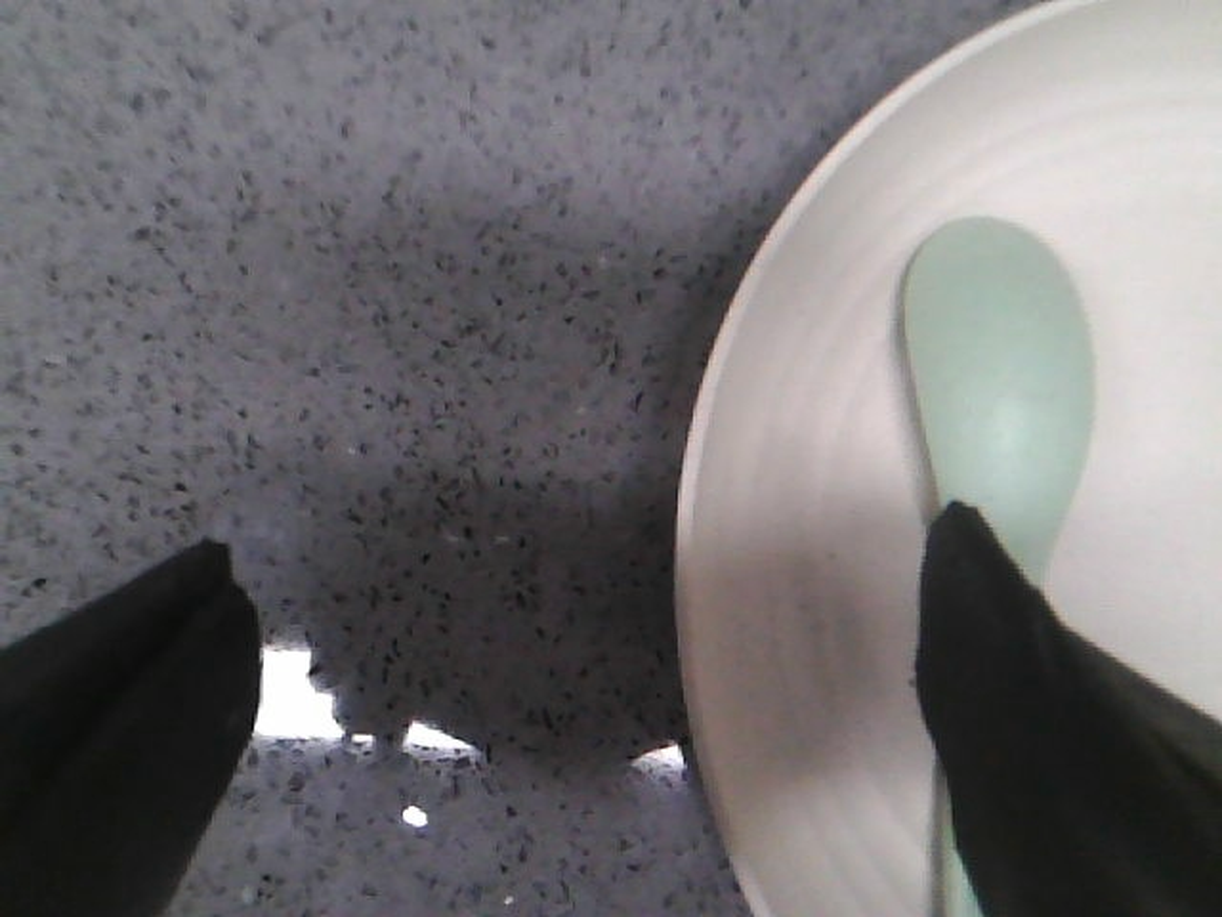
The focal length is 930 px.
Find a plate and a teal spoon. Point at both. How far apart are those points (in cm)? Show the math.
Plate: pixel (1072, 125), depth: about 18.3 cm
Teal spoon: pixel (995, 323), depth: about 17.3 cm
Difference across the image: about 4.4 cm
Depth difference = 18.3 - 17.3 = 1.0 cm
Distance = sqrt(difference across the image^2 + depth difference^2) = sqrt(4.4^2 + 1.0^2) = 4.5 cm
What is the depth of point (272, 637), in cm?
17.1
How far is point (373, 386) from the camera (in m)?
0.182
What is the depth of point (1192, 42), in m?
0.178
